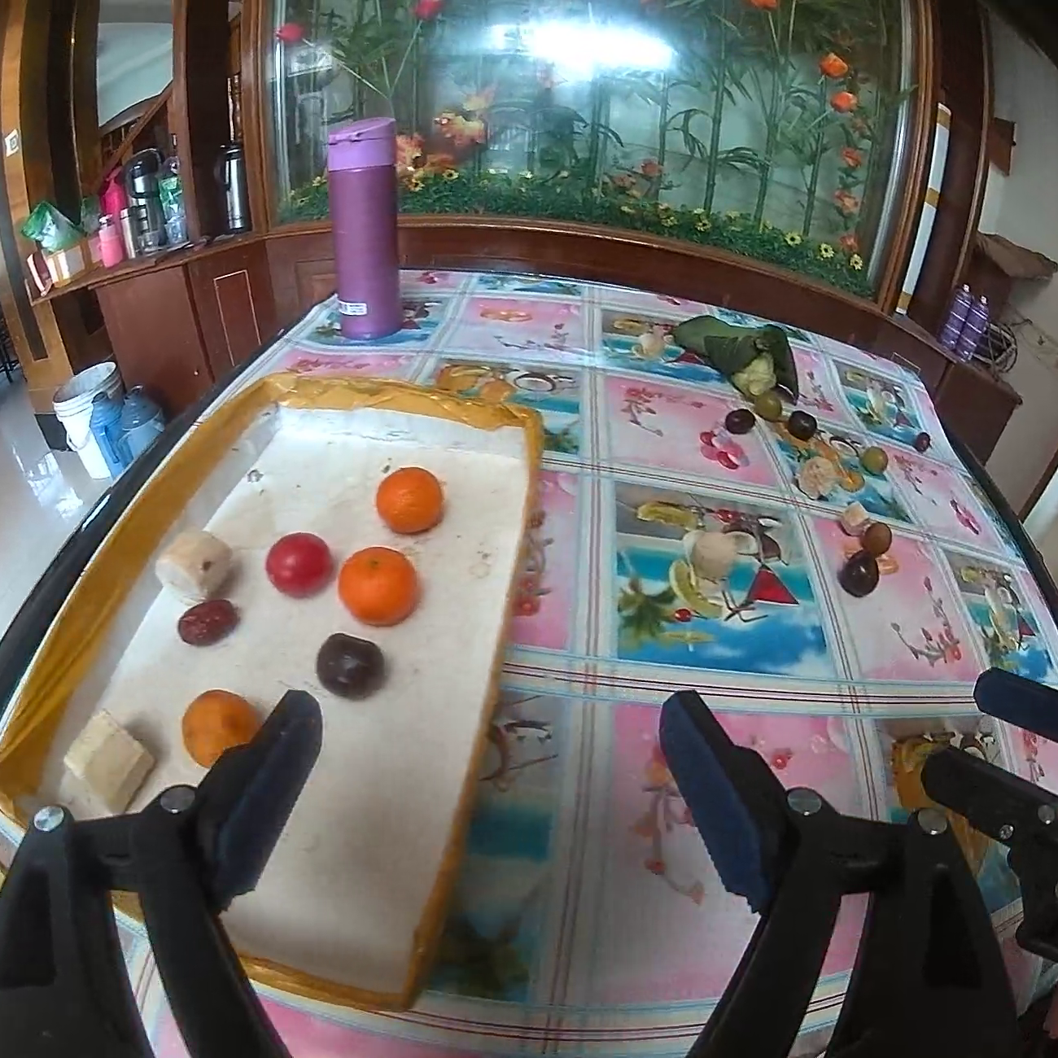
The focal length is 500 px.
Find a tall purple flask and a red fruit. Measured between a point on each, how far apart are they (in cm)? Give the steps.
Tall purple flask: pixel (363, 148), depth ≈ 30.6 cm
Red fruit: pixel (299, 563), depth ≈ 21.8 cm
Offset in the image plane ≈ 35.0 cm
Depth offset = 30.6 - 21.8 = 8.8 cm
Total distance = sqrt(offset in the image plane^2 + depth offset^2) = sqrt(35.0^2 + 8.8^2) = 36.1 cm
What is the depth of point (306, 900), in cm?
13.9
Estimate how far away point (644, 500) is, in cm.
29.0
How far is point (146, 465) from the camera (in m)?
0.299
